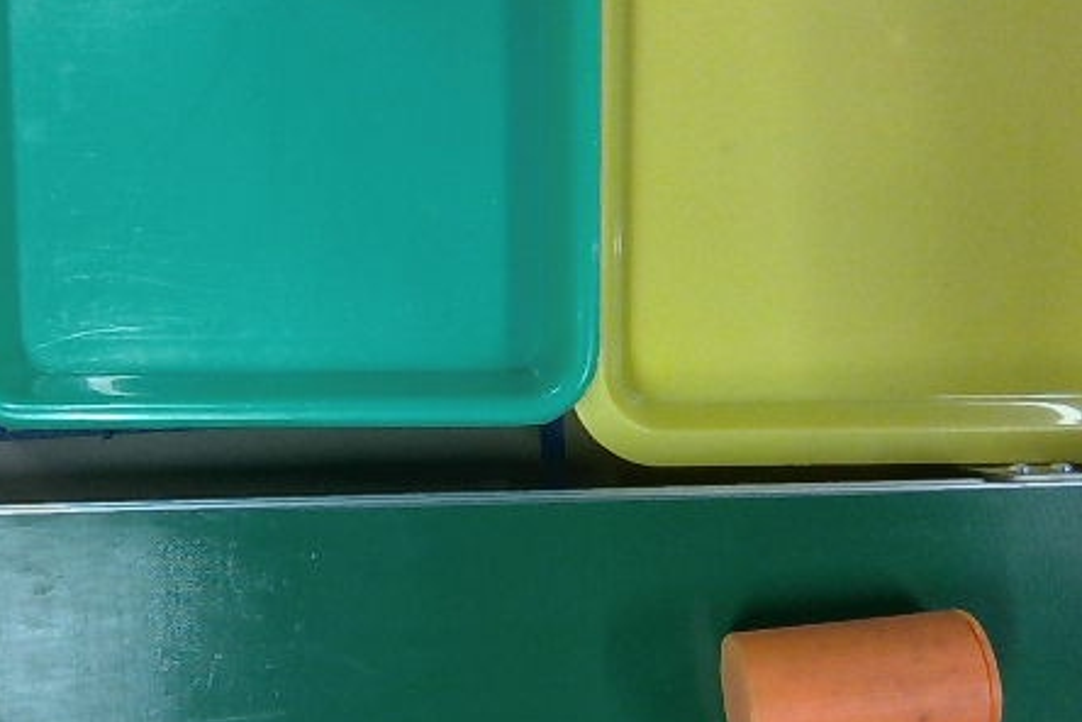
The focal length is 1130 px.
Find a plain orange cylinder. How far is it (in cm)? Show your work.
Position in the image: (885, 684)
Endpoints: (724, 703), (997, 674)
Span in the image = sqrt((997 - 724)^2 + (703 - 674)^2) = 275 px
Physical span ≈ 9.1 cm
Depth = focal length * physical span / span in the image = 1130 * 9.1 / 275 = 37.4 cm
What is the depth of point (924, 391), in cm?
46.3
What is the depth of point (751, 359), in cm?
46.1
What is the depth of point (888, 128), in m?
0.45
